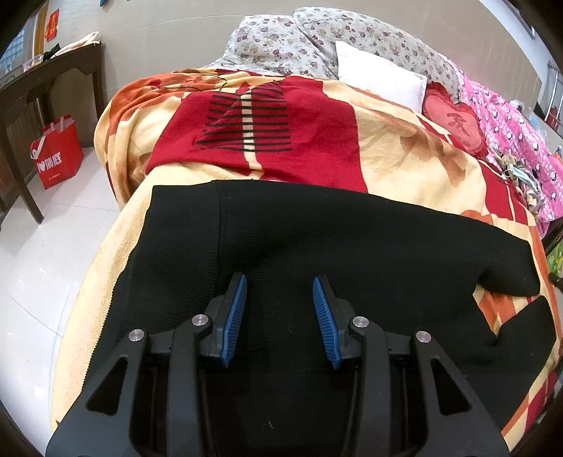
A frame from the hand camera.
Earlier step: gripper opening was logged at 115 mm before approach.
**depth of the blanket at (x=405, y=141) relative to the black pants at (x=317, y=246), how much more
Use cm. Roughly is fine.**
About 8 cm

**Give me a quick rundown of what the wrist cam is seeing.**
A dark garment is spread out on a bed covered with a patterned red, yellow and orange cloth, with the gripper's blue-tipped fingers over it. Pillows and bundled fabrics sit at the back of the bed. To the left there's a dark wooden table and a red bag on a pale tiled floor.

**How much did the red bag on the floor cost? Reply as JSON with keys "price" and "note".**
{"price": null, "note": "can't tell the price from a photo"}

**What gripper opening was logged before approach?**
115 mm

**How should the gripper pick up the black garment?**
Pinch a fold or edge of the fabric and lift slowly so it doesn't drag the bed cover along.

